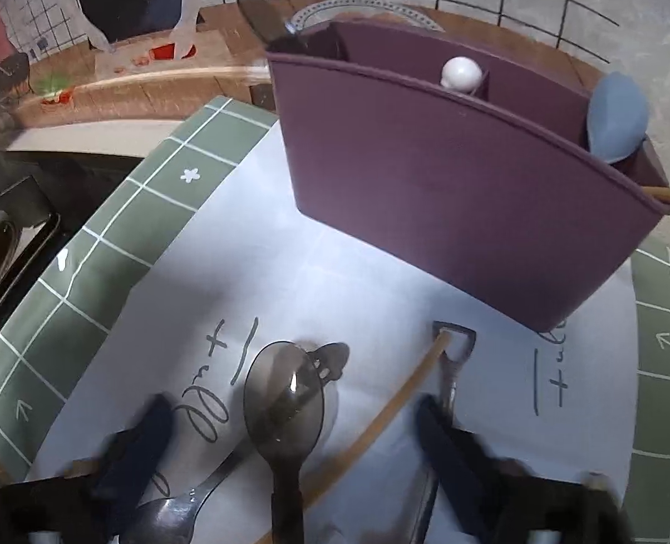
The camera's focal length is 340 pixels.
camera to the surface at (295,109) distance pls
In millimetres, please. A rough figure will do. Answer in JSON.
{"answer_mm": 150}

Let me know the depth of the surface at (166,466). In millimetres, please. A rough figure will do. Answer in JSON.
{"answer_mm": 121}

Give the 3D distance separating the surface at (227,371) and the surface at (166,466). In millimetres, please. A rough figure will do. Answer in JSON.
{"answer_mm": 55}

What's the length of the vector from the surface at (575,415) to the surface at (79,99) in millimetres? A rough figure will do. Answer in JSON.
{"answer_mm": 575}

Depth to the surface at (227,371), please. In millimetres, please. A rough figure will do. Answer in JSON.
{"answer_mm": 149}

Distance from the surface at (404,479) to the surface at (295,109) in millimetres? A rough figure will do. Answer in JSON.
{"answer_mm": 172}

